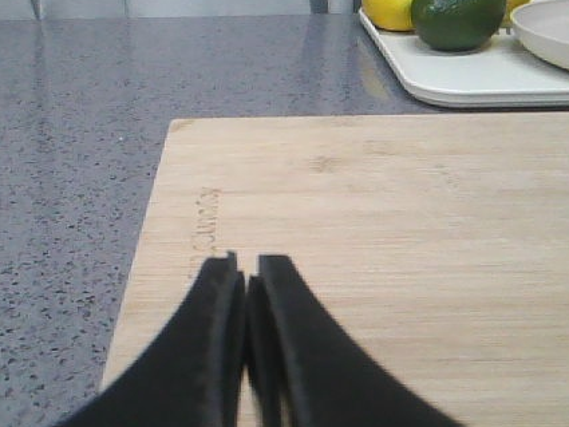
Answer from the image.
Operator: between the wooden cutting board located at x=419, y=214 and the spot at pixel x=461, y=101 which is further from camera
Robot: The spot at pixel x=461, y=101.
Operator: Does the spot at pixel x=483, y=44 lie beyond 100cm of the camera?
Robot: No.
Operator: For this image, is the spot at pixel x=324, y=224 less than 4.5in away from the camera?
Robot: No.
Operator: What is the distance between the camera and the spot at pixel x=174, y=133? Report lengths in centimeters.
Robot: 35cm.
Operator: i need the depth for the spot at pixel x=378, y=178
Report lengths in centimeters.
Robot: 31cm.
